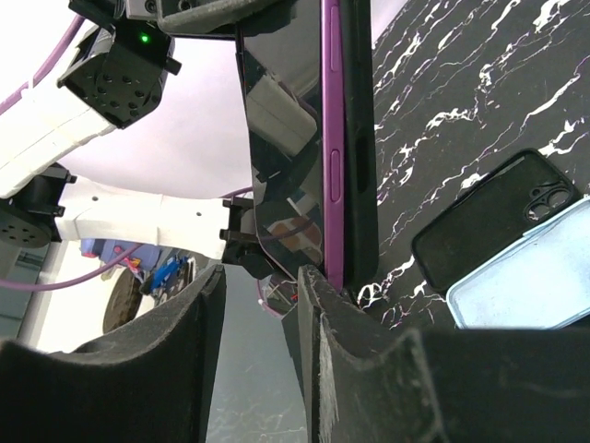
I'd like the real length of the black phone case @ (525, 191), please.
152 millimeters.
